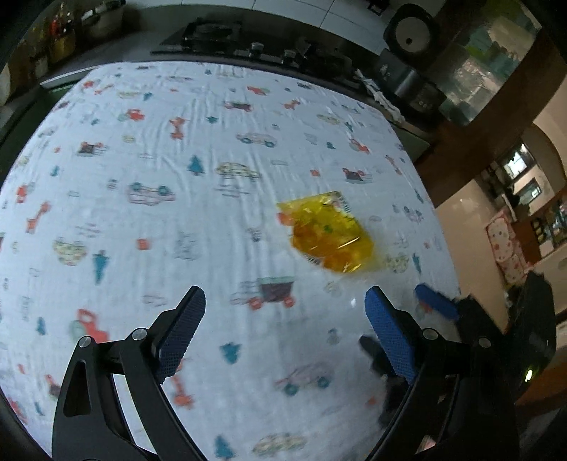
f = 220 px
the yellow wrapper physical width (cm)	6.0
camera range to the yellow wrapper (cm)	20.6
